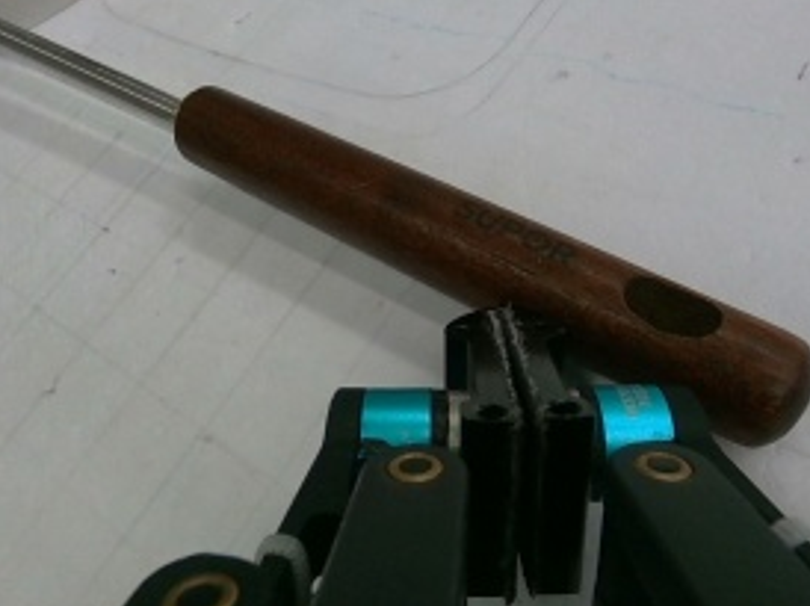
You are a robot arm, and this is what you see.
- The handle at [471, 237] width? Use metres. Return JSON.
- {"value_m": 0.017}
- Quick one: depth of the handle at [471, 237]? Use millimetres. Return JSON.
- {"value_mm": 107}
